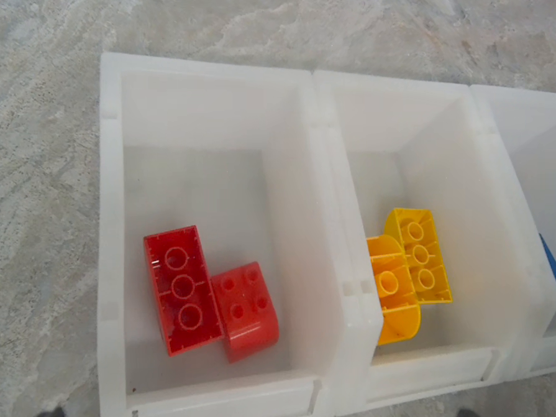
narrower than 1.9 cm, the red lego at (239, 286)?
no
distance camera the red lego at (239, 286)
25.1 cm
